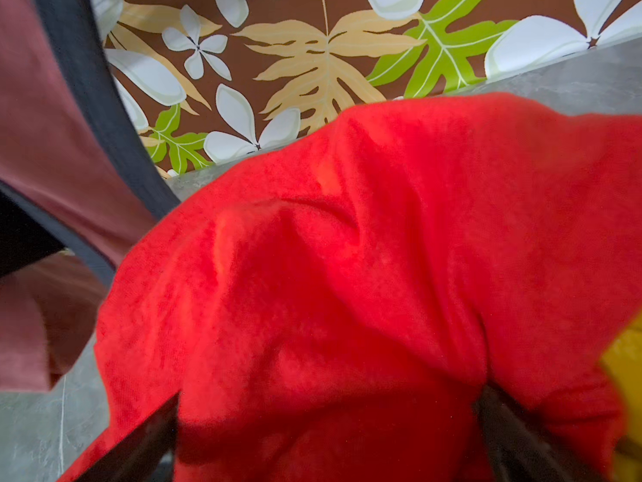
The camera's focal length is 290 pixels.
I'm checking: the spot at pixel [169, 417] further than 30 millimeters from the camera? Yes
Depth comparison between the spot at pixel [383, 285] and the spot at pixel [180, 54]: which is farther? spot at pixel [180, 54]
How much more depth does the spot at pixel [575, 49] have than the spot at pixel [448, 137] in millimeters? Digits only. 251
Estimate the true distance between the spot at pixel [383, 285] and the spot at pixel [529, 467]. [millimeters] Digits only. 52
Does the spot at pixel [529, 467] fall at a range of less than 40 millimeters from the camera? No
How much distance separates the camera from the spot at pixel [368, 205] in millimeters? Digits only. 91
